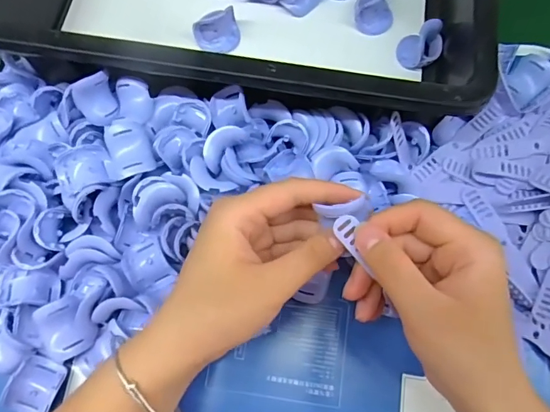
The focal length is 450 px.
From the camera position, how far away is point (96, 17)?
0.393m

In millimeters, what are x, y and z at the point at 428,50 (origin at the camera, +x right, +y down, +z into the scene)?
(128, -129, 371)

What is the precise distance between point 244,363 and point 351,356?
0.075 meters

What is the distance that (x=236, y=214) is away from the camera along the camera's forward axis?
0.785 feet

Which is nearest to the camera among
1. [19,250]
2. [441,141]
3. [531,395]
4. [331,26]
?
[531,395]

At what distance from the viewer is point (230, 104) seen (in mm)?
333

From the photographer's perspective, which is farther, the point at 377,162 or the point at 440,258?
the point at 377,162

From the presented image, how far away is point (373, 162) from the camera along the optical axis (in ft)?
1.077

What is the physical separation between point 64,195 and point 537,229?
33.6 centimetres

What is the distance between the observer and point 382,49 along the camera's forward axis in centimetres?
37.8

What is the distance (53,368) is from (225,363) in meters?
0.121

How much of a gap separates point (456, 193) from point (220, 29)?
0.230 metres

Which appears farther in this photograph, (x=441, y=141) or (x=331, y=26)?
(x=331, y=26)

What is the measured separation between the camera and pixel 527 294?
307 mm

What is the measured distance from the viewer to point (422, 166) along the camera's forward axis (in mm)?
338

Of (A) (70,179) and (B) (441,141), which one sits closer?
(A) (70,179)

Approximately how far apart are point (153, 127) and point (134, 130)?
0.019 meters

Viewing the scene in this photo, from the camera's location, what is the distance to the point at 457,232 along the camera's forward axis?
9.05 inches

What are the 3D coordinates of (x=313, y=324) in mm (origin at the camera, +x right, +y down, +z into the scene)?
(28, 84, 318)

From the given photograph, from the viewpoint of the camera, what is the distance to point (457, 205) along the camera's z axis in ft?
1.091

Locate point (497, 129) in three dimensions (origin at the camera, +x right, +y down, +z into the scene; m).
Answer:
(0.172, -0.059, 0.346)

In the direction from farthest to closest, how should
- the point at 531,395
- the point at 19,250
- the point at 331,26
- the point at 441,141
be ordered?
1. the point at 331,26
2. the point at 441,141
3. the point at 19,250
4. the point at 531,395

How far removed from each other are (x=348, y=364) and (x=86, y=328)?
0.181 meters
